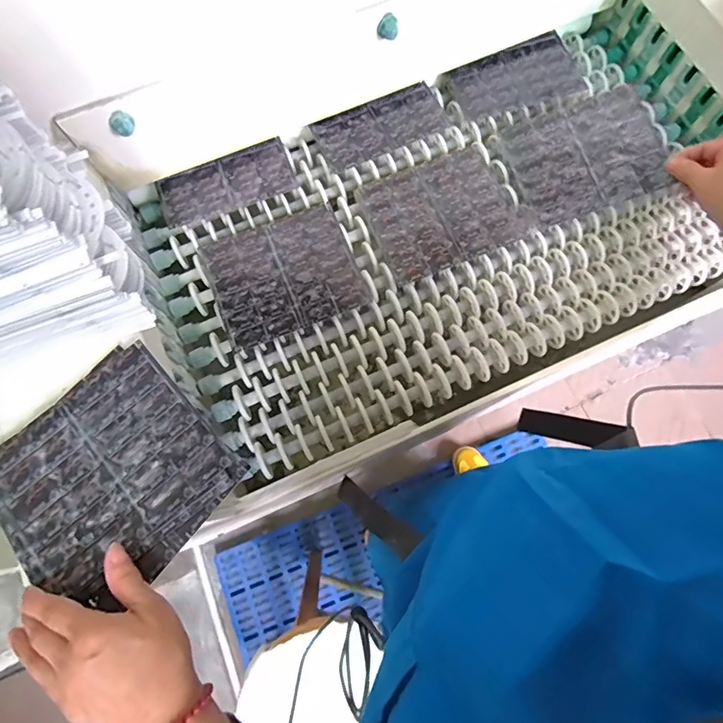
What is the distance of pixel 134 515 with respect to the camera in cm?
38.4

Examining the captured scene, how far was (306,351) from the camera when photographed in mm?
540

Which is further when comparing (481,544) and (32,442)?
(32,442)

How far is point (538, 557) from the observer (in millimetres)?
245

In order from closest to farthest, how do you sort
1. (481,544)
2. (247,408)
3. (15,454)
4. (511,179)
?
(481,544), (15,454), (247,408), (511,179)

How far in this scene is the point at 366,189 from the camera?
1.905ft

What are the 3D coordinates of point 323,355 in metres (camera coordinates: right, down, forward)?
(-0.043, -0.007, 0.542)

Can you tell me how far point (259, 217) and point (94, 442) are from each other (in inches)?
13.09

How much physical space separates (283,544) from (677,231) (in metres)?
1.236

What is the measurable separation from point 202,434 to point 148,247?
0.312 metres

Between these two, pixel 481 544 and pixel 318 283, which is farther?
pixel 318 283

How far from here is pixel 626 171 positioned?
0.564 meters

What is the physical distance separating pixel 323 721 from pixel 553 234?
69.4cm

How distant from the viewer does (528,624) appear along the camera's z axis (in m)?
0.215

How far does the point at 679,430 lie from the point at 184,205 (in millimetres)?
1628

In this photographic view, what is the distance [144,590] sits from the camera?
0.357 meters

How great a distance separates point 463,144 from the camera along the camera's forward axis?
613mm

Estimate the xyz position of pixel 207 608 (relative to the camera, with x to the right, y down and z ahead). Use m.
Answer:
(-0.458, 0.733, 1.388)

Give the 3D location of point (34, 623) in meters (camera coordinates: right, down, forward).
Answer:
(-0.244, 0.196, 0.350)

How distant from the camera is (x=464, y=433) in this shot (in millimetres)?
1450

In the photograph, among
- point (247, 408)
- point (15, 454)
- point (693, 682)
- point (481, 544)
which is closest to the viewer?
point (693, 682)

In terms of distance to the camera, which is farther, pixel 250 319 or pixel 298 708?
pixel 298 708

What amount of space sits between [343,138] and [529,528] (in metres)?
0.528
